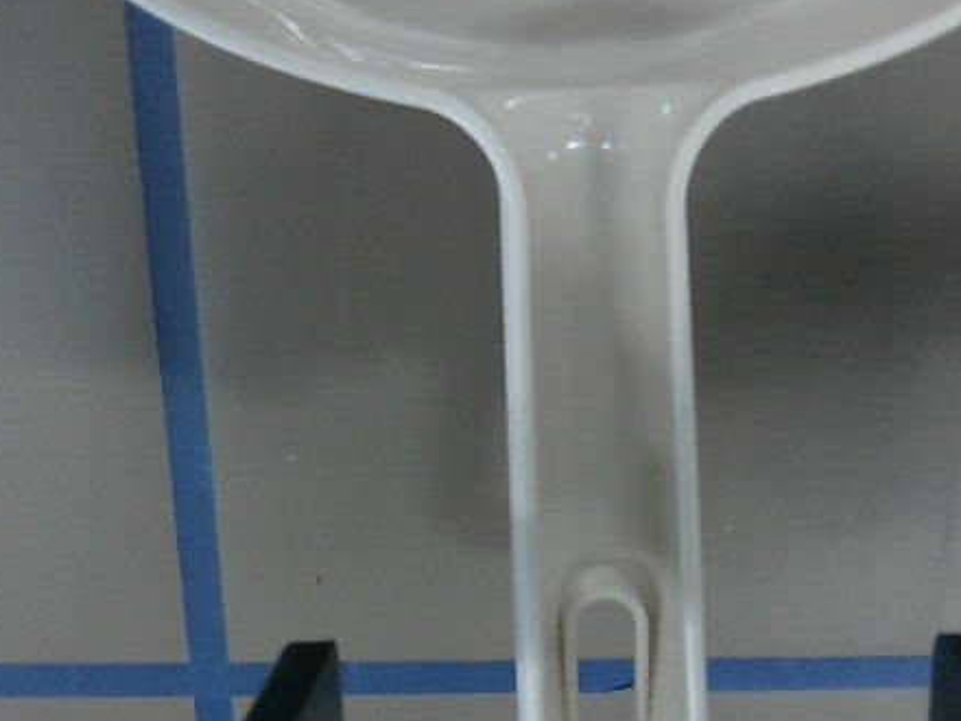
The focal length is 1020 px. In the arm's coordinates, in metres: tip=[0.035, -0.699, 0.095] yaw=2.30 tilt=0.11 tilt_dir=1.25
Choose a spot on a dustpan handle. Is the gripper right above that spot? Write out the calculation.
Dustpan handle: pixel (599, 433)
Going straight down, the gripper lands at: (627, 614)
Gap right in the image ≈ -0.004 m
Gap up in the image ≈ 0.030 m
Image right, in the arm's axes = (cos(yaw), sin(yaw)) = (cos(2.30), sin(2.30)) = (-0.666, 0.746)
Image up, in the arm's axes = (-sin(yaw), cos(yaw)) = (-0.746, -0.666)
Move = gap right · image right + gap up · image up = -0.004 · (-0.666, 0.746) + 0.030 · (-0.746, -0.666) = (-0.020, -0.023) m
Goal = tip + move = (0.035, -0.699) + (-0.020, -0.023) = (0.015, -0.722) m
Distance to move = √((-0.020)² + (-0.023)²) = 0.030 m
Lined up (within 0.02 m)? 0.030 ≥ 0.02, so no
